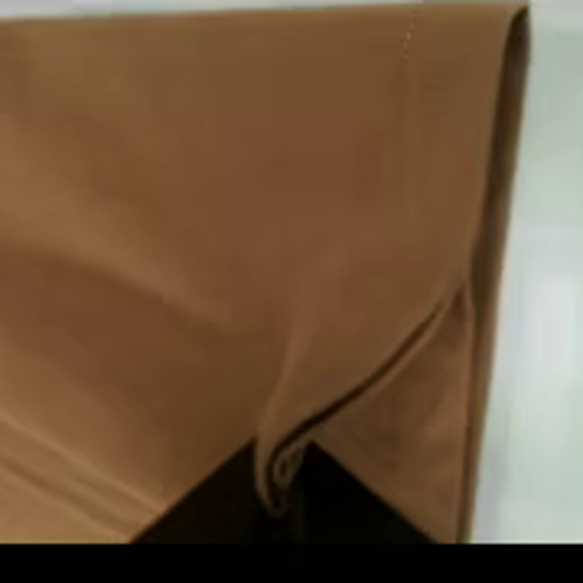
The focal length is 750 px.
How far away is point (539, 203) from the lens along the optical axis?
18.2 centimetres

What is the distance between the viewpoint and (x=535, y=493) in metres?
0.213

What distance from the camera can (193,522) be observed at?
13.6 cm

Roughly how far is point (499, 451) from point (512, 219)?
2.72 inches

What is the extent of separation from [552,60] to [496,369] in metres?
0.080

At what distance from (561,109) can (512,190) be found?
0.071ft

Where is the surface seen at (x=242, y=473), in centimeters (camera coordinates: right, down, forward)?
(-1.1, 4.0, 16.3)

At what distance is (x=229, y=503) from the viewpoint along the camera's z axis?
0.146 meters

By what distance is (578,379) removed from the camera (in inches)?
7.64

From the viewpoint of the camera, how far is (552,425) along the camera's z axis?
0.203 m

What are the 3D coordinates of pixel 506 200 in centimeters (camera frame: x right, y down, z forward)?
(5.2, -2.2, 18.5)

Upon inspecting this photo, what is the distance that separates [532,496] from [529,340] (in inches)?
1.95

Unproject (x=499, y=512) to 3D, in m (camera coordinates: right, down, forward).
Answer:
(0.062, 0.066, 0.221)

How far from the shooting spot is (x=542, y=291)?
0.623 ft

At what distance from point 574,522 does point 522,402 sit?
3.9cm

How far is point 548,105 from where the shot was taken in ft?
0.566

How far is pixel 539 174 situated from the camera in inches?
7.05

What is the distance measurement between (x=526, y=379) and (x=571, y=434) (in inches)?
0.75
